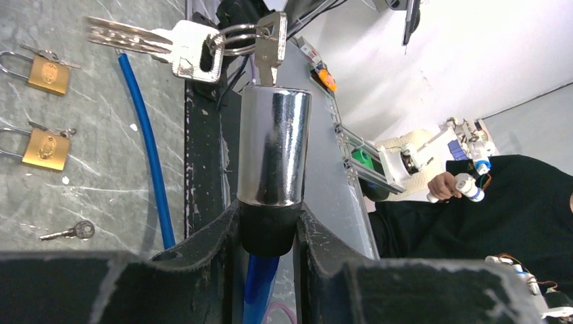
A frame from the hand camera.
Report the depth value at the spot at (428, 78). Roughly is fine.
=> 1.58 m.
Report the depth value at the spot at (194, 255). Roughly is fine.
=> 0.07 m.
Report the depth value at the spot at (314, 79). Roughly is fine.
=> 0.92 m.
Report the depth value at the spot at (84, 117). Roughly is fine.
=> 0.33 m.
